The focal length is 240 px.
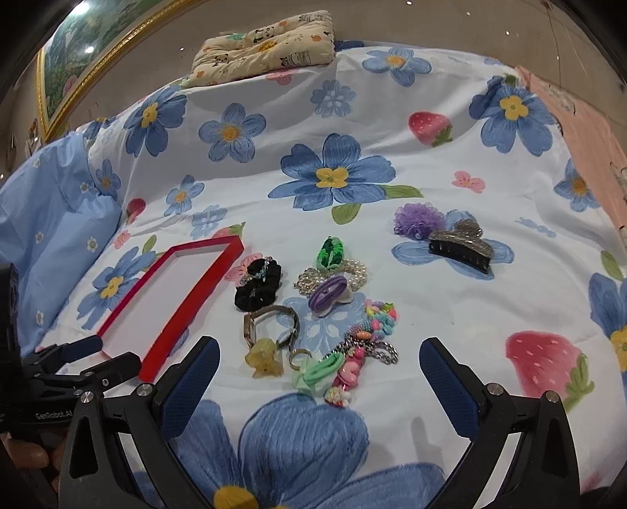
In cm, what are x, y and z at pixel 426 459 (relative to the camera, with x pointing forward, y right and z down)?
(11.8, 7.6, 13.5)

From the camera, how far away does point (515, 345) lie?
16.8 centimetres

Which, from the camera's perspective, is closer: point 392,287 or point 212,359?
point 212,359

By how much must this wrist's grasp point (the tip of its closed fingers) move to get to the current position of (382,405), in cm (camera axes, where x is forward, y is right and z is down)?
(3.4, 4.9, 7.2)

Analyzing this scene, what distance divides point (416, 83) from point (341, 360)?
2.115ft

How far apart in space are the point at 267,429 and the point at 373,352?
0.118m

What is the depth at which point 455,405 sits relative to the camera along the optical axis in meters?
0.069

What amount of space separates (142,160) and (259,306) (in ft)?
2.203

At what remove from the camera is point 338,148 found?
21.41 inches

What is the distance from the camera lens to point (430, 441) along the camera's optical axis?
0.128 m

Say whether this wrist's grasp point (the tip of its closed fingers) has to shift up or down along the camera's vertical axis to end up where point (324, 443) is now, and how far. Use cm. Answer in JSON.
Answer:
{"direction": "down", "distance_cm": 8.7}

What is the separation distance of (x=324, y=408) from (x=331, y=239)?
23.2 centimetres

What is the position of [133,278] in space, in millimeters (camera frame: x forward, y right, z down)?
(437, -429, 22)

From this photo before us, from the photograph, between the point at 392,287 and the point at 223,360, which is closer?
the point at 223,360

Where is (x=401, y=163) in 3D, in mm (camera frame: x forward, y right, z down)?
(507, 195, -249)

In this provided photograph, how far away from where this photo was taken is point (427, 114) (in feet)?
1.539

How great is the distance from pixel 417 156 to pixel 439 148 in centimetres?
6.5

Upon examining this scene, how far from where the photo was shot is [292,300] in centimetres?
29.3

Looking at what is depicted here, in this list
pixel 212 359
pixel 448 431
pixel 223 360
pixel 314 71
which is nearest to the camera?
pixel 212 359

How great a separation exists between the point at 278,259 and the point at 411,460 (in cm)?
31.3

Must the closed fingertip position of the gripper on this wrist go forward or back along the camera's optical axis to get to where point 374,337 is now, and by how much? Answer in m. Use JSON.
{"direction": "forward", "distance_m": 0.087}

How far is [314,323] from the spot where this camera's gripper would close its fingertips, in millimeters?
132

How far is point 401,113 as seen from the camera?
48.6 centimetres

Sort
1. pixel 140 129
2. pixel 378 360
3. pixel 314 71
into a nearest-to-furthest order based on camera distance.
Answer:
pixel 378 360, pixel 314 71, pixel 140 129

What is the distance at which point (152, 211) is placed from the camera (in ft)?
2.012

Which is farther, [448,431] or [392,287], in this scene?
[392,287]

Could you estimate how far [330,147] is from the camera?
54.5 centimetres
